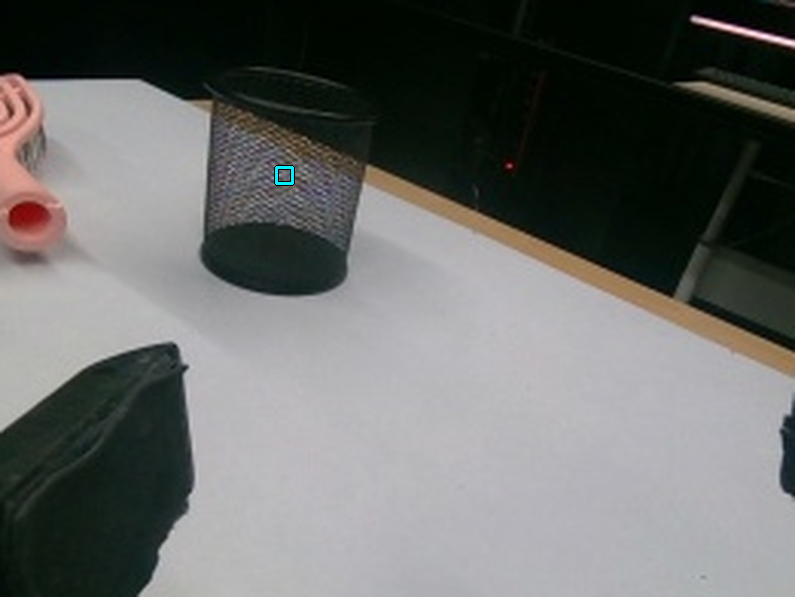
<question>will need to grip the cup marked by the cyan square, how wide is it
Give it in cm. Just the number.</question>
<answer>7.7</answer>
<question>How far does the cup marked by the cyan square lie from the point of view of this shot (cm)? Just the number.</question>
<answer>32.2</answer>
